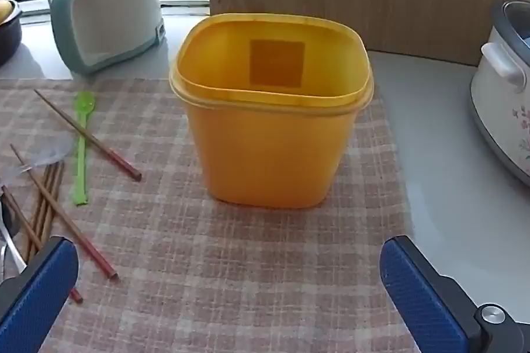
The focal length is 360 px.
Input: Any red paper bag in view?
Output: no
